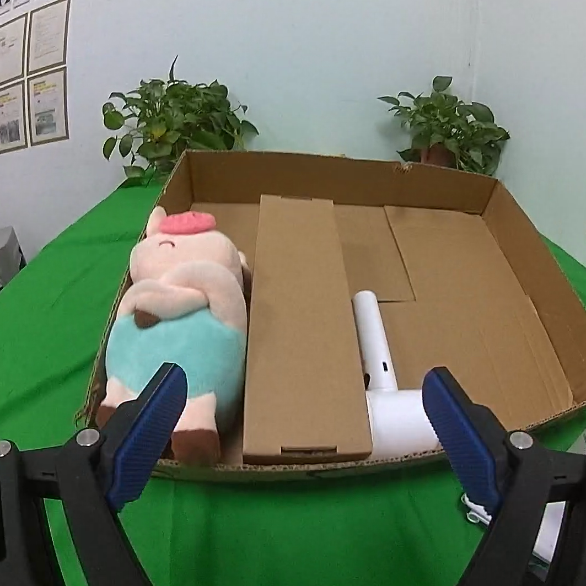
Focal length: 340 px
<question>After a left-right flip of the picture, where would the white hair dryer sit relative to the pink plush pig: right or left?</question>
<answer>left</answer>
<question>In the camera's view, which way would the pink plush pig need to slide to line up with the white hair dryer: right or left?</question>
<answer>right</answer>
